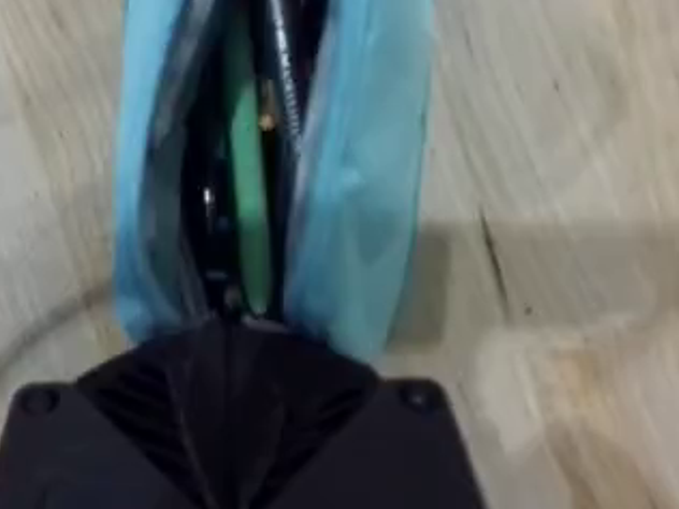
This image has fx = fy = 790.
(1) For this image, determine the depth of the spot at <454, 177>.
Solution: 0.266 m
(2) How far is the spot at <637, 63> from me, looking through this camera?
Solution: 0.267 m
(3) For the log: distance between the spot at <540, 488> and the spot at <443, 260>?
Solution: 0.083 m
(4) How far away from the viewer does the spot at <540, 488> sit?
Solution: 0.272 m
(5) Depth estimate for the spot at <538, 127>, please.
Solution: 0.267 m
